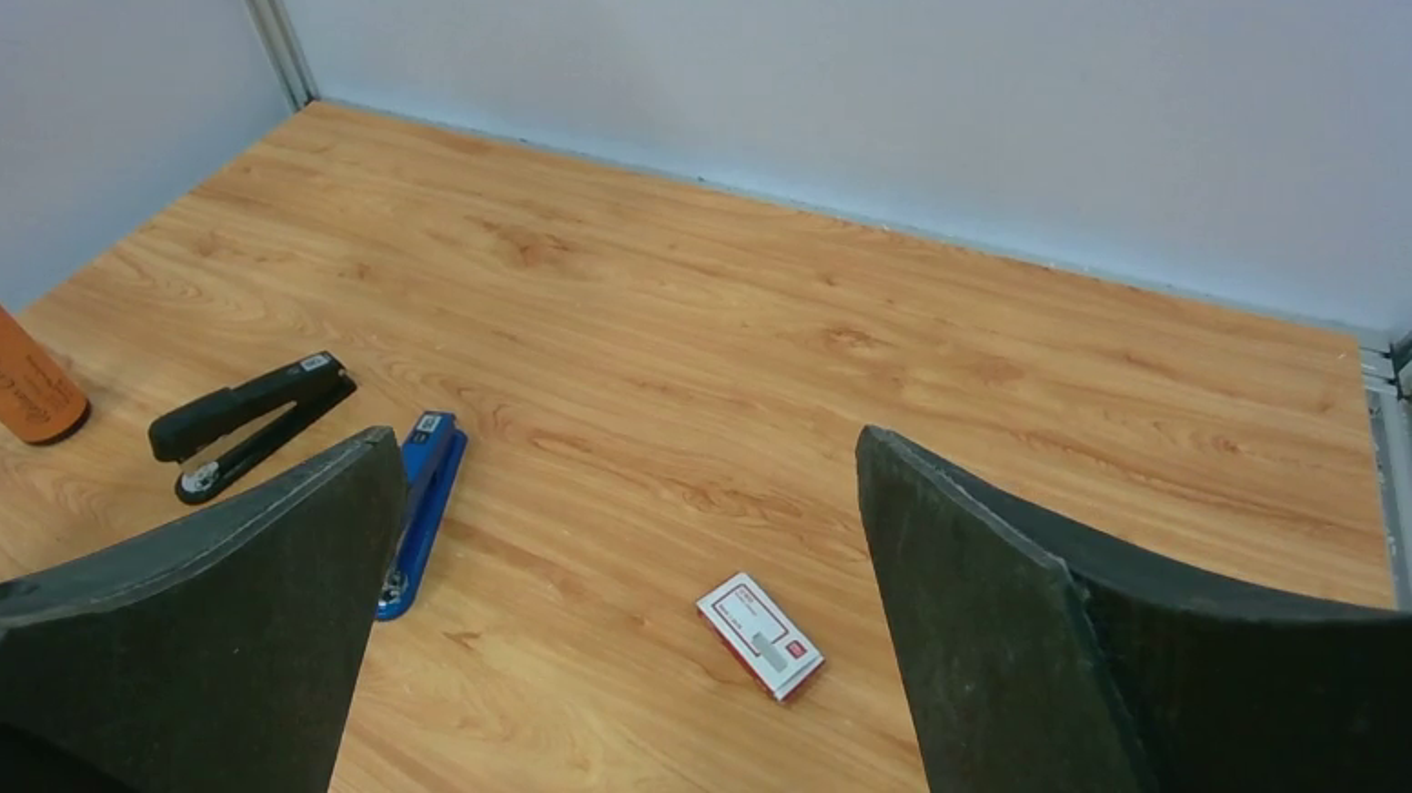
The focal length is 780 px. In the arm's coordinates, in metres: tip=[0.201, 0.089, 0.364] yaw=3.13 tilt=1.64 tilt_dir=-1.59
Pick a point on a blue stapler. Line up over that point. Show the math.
Blue stapler: at (433, 446)
Where the gripper would land: below the image
Offset right in the image ~ -0.159 m
Offset up in the image ~ 0.245 m
Image right, in the arm's axes = (cos(yaw), sin(yaw)) = (cos(3.13), sin(3.13)) = (-1.000, 0.012)
Image up, in the arm's axes = (-sin(yaw), cos(yaw)) = (-0.012, -1.000)
Move = offset right * image right + offset up * image up = -0.159 * (-1.000, 0.012) + 0.245 * (-0.012, -1.000) = (0.156, -0.247) m
Target = tip + move = (0.201, 0.089) + (0.156, -0.247) = (0.357, -0.158) m
Length of the move = sqrt(0.156**2 + (-0.247)**2) = 0.292 m
Already lined up (within 0.02 m)? 0.292 >= 0.02, so no
